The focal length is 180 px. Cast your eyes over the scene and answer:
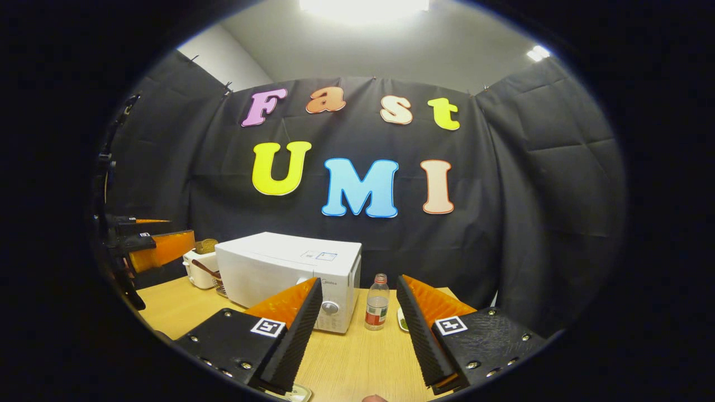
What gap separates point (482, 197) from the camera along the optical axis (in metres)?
0.764

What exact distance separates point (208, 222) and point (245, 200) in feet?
1.015

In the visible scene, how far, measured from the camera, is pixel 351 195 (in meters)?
0.840

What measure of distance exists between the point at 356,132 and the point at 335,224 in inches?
21.44

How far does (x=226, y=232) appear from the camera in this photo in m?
0.821

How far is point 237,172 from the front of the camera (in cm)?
85.9

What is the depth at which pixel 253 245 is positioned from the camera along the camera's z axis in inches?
19.19

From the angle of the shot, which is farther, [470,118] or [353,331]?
[470,118]

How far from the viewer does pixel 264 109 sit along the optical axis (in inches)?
36.03

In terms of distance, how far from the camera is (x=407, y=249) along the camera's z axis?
81.0 centimetres

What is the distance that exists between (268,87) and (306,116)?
55.5 centimetres

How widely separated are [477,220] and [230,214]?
1.324 m

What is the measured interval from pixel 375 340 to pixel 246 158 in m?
1.138

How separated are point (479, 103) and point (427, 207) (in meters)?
0.905

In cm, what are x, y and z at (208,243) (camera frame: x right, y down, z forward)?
(-78.9, 23.0, 68.3)

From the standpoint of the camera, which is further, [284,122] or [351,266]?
[284,122]

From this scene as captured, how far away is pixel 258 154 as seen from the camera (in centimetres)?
87.4

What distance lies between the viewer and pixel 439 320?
0.212 feet

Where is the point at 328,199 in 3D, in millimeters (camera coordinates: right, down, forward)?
(-141, -34, 850)

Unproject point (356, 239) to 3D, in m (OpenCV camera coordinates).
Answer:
(-0.004, 0.185, 0.833)

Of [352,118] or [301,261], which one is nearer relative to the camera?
[301,261]
